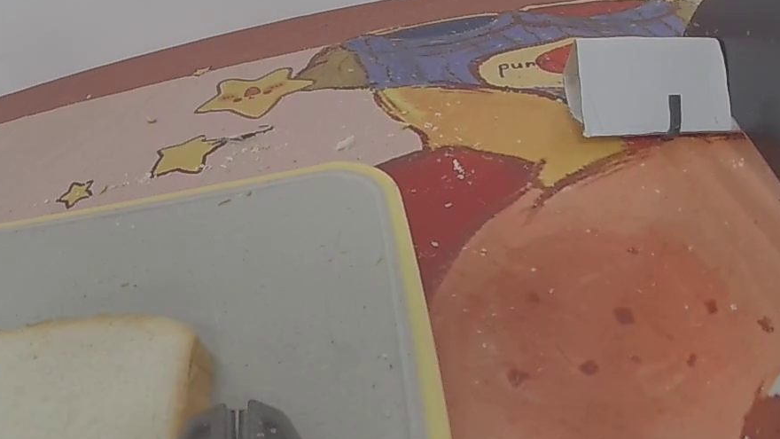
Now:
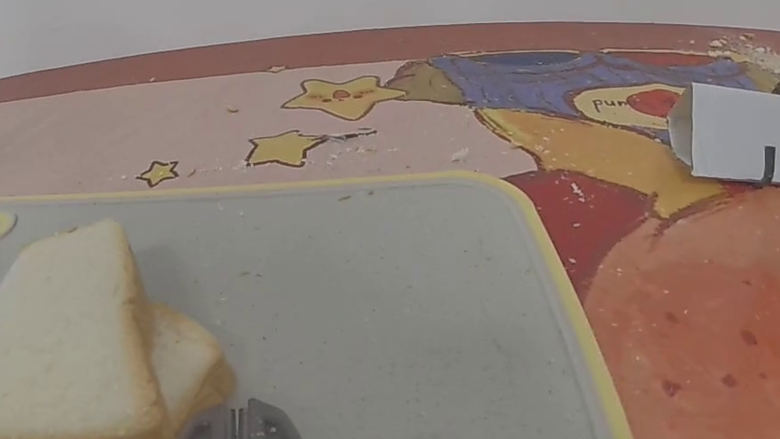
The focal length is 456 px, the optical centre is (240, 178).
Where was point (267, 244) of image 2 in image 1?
[147, 255]
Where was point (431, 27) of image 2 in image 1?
[354, 7]
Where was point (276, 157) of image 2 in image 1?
[178, 165]
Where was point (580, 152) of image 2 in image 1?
[471, 124]
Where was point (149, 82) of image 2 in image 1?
[86, 99]
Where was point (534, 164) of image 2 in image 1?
[419, 143]
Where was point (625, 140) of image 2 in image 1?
[523, 105]
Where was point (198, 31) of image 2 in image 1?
[134, 41]
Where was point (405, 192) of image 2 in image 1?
[280, 189]
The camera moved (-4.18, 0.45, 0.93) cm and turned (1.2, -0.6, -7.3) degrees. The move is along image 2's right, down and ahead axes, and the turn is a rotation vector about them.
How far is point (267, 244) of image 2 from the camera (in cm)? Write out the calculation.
In image 1: (147, 255)
Lens distortion: small
Without the rotation = (147, 255) rotated by (-1.2, 0.6, 7.3) degrees = (142, 252)
Parallax in x = 142 - 267 = -125 px
Pixels from centre = 142 - 240 = -98 px
Depth = (focal length · move right - pixels from centre · move ahead) / parallax = (456 · (-4.18) - (-98) · 0.93) / (-125) = (-1906.08 - (-91.14)) / (-125) = -1814.94 / (-125) = 14.5 cm
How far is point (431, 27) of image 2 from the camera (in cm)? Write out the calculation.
In image 1: (354, 7)
Lens distortion: too large to triangulate
Depth ≈ 34.3 cm
